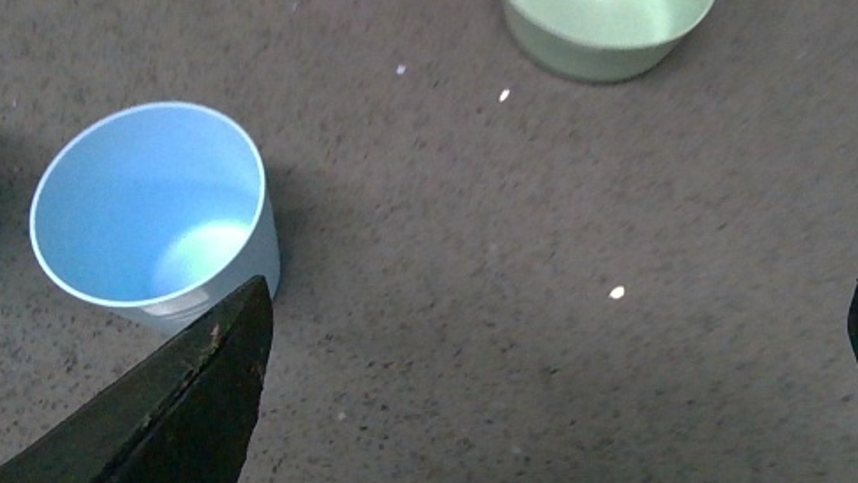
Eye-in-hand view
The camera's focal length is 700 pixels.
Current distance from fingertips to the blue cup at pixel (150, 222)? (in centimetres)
25

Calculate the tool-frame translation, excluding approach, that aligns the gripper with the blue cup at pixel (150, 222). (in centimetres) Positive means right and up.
(-15, -11)

